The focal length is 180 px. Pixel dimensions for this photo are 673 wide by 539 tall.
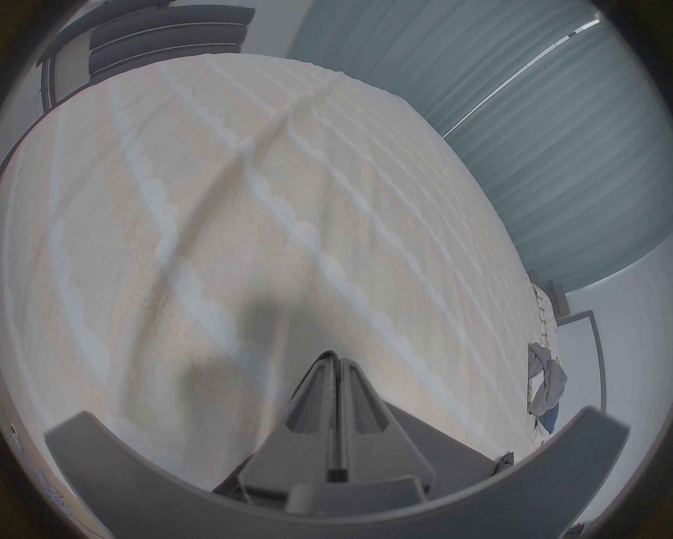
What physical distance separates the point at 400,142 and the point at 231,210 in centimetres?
35.9

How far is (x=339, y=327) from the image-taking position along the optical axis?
0.378 feet

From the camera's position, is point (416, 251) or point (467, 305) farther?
point (467, 305)

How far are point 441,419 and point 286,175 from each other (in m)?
0.264

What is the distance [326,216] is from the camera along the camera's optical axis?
0.142m

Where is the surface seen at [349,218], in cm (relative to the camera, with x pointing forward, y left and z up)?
(15.4, -1.2, 4.4)

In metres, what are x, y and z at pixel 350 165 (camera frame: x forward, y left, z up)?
(0.187, -0.017, 0.116)

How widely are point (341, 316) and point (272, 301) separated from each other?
0.046 meters

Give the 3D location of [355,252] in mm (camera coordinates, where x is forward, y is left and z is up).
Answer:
(144, -16, 13)

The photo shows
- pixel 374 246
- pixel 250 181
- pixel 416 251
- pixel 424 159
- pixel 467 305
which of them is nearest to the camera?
pixel 250 181

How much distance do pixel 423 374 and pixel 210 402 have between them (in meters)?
0.158

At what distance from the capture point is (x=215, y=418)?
0.210ft

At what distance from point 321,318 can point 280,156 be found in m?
0.139

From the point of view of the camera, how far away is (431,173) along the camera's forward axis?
1.071 ft

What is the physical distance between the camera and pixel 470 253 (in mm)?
279

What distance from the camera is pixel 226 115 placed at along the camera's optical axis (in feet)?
0.432

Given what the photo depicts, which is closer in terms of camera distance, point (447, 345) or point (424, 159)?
point (447, 345)

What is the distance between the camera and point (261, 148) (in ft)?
0.435

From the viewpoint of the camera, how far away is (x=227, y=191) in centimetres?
10.6

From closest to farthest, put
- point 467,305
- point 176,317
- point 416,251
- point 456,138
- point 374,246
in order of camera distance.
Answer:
point 176,317, point 374,246, point 416,251, point 467,305, point 456,138

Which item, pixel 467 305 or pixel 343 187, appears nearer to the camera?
pixel 343 187

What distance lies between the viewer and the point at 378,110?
352 mm

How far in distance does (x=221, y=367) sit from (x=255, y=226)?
0.278 feet
